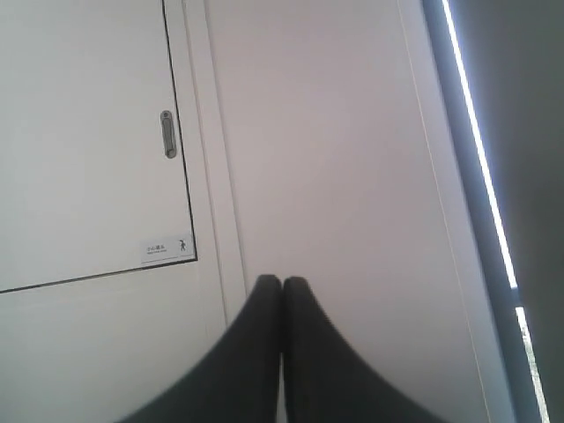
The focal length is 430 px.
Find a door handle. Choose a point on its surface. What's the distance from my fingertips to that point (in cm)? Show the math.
Where the fingertips would meet: at (287, 314), depth ≈ 12.0 cm
Door handle: at (168, 135), depth ≈ 115.9 cm
Ahead = object depth − fingertip depth = 115.9 − 12.0 = 103.9 cm
Right of the fingertips ≈ -30.1 cm
Down from the fingertips ≈ -18.7 cm
Straight-line distance = √(ahead² + right² + down²) = √(103.9² + (-30.1)² + (-18.7)²) = 109.8 cm
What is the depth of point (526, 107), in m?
0.949
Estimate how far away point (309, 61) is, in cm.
117.6
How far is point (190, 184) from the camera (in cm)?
114.3
